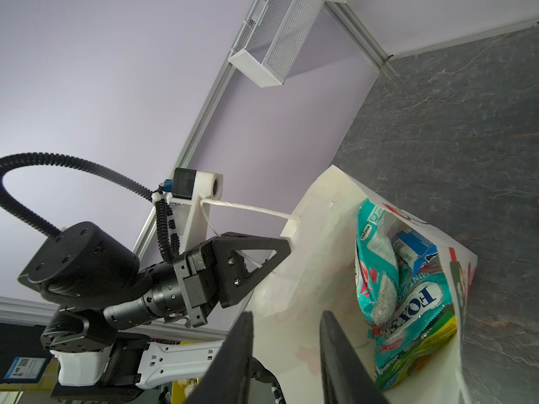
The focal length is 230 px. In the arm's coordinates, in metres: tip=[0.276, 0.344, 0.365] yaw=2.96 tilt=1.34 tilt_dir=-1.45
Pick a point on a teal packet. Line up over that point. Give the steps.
Teal packet: at (377, 272)
Going straight down, the gripper lands at: (525, 373)
Offset right in the image ≈ -0.047 m
Offset up in the image ≈ 0.082 m
Image right, in the arm's axes = (cos(yaw), sin(yaw)) = (cos(2.96), sin(2.96)) = (-0.984, 0.181)
Image up, in the arm's axes = (-sin(yaw), cos(yaw)) = (-0.181, -0.984)
Move = offset right · image right + offset up · image up = -0.047 · (-0.984, 0.181) + 0.082 · (-0.181, -0.984) = (0.031, -0.089) m
Target = tip + move = (0.276, 0.344) + (0.031, -0.089) = (0.307, 0.255) m
Length of the move = √(0.031² + (-0.089)²) = 0.094 m
Lined up before moving (within 0.02 m)? 0.094 ≥ 0.02, so no
